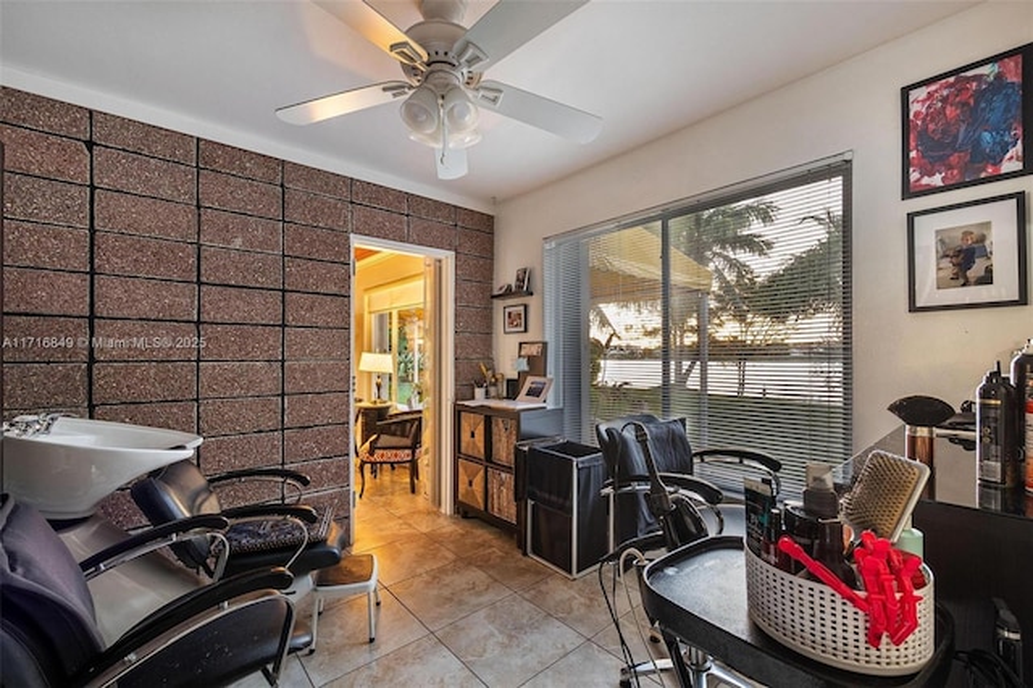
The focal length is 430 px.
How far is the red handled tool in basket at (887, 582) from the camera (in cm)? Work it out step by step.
Edges: (874, 533), (893, 646)
Physical span ≈ 15.9 cm
Span in the image = √((893 − 874)² + (646 − 533)²) = 115 px
Distance = focal length × physical span / span in the image = 430 × 15.9 / 115 = 59.5 cm
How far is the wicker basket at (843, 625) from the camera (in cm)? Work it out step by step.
Edges: (746, 604), (934, 624)
Physical span ≈ 27.3 cm
Span in the image = √((934 − 746)² + (624 − 604)²) = 189 px
Distance = focal length × physical span / span in the image = 430 × 27.3 / 189 = 62.1 cm
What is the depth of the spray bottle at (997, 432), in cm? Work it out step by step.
Edges: (998, 360), (998, 487)
Physical span ≈ 29.7 cm
Span in the image = 487 − 360 = 127 px
Distance = focal length × physical span / span in the image = 430 × 29.7 / 127 = 100.6 cm
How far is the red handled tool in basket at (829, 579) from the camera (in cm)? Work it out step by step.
Edges: (779, 539), (869, 609)
Physical span ≈ 16.8 cm
Span in the image = √((869 − 779)² + (609 − 539)²) = 114 px
Distance = focal length × physical span / span in the image = 430 × 16.8 / 114 = 63.4 cm
